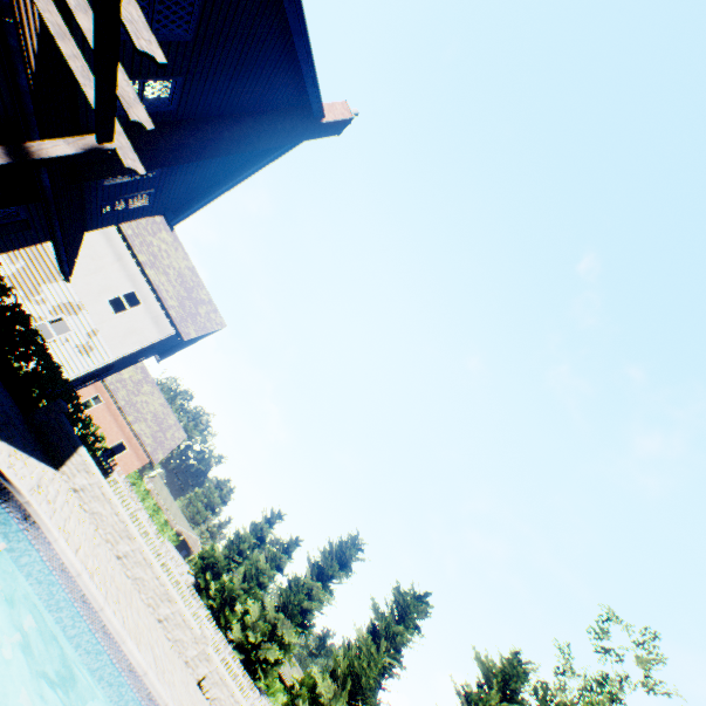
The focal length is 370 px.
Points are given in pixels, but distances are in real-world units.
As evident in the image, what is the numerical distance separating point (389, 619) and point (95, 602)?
21.6 m

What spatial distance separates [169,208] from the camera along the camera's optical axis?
45.4 feet

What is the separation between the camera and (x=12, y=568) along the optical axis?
271 inches

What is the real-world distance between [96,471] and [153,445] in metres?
29.7

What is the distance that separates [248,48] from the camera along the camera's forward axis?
26.3ft

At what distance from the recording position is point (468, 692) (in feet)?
64.8

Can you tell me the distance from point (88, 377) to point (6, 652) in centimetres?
1768

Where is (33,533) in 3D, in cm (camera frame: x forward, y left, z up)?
(708, 603, -338)

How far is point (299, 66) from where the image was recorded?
9.45 meters

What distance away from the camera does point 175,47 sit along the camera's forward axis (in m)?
7.08

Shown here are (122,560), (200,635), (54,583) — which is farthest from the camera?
(200,635)

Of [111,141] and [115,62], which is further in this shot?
[111,141]

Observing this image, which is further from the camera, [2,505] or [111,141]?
[2,505]

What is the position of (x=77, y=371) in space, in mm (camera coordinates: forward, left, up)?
(18660, 13824, -903)

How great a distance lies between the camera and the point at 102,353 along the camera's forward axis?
19.3 meters

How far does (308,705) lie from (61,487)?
19.5 meters

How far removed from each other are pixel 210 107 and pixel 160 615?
1518cm

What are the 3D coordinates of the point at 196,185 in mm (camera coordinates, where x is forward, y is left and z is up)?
(13075, 5579, 5963)

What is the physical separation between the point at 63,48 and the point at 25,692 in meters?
10.1

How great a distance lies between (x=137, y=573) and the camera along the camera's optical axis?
1201 centimetres

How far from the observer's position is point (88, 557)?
8675mm

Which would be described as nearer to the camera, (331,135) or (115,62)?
(115,62)

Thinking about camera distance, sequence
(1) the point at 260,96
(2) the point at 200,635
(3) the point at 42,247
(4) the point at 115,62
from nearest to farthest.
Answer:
(4) the point at 115,62
(1) the point at 260,96
(2) the point at 200,635
(3) the point at 42,247
